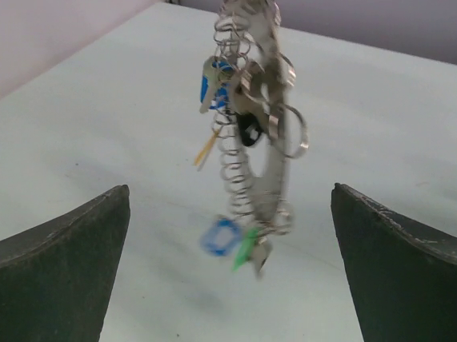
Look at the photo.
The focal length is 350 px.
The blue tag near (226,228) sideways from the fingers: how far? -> 0.007 m left
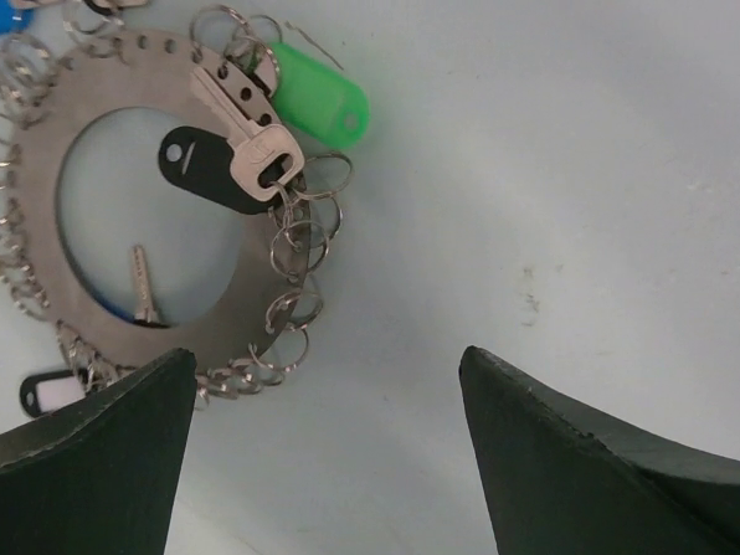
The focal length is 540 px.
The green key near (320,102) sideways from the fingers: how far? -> 0.003 m left
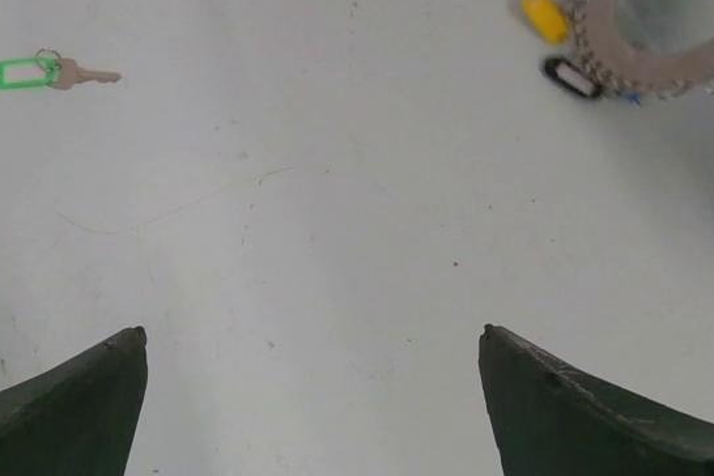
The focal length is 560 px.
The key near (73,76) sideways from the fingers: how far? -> 0.179 m left
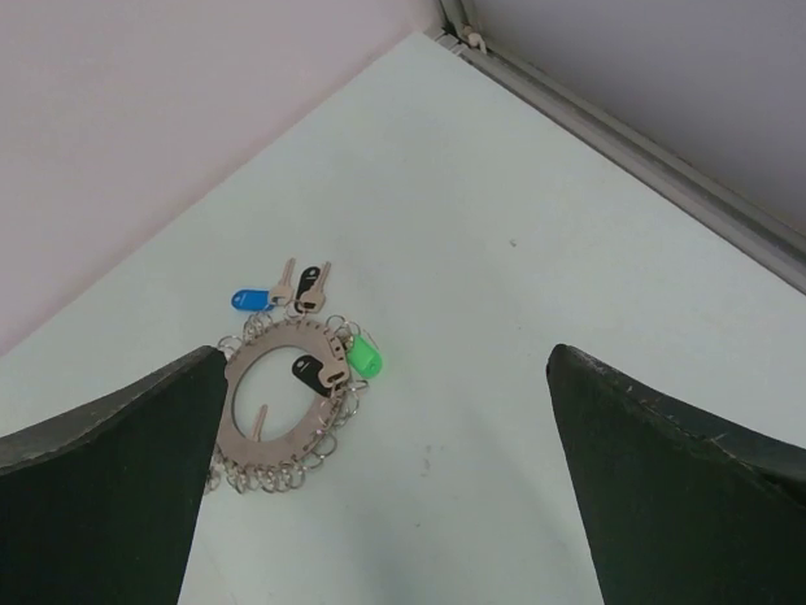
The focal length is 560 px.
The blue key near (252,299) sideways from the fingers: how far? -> 0.130 m left
